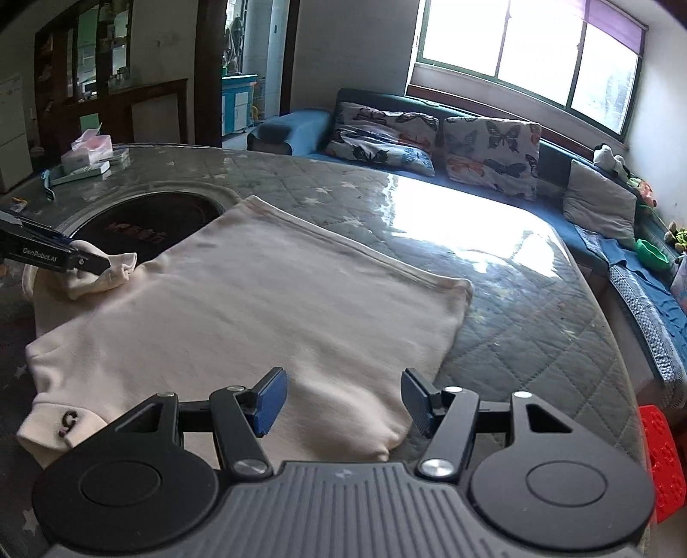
(1) From the table @ (515, 300), how far is point (74, 336)? Answer in cm. Use a full sentence.
Solution: The direct distance between the table @ (515, 300) and point (74, 336) works out to 41.8 centimeters.
(2) Less than 100 centimeters from the camera: is that where point (241, 38) is? Return a boolean.
Solution: False
(3) I need to know: is the table @ (515, 300) nearer the camera than the sofa @ (448, 113) is? Return a boolean.
Solution: True
(4) What's the difference between how far point (583, 134) is and how far point (269, 394) is from the camera? Answer in cm. Use a full sentence.
Solution: Along the viewing axis, point (583, 134) lies beyond point (269, 394) by 174.1 centimeters.
(5) Distance from point (521, 475) to the sofa @ (448, 113)? Answer in cm. Use a full sentence.
Solution: The sofa @ (448, 113) and point (521, 475) sit about 200.5 centimeters from each other.
(6) Depth order question: does point (521, 475) come after point (74, 336) going away from the camera? Return a boolean.
Solution: False
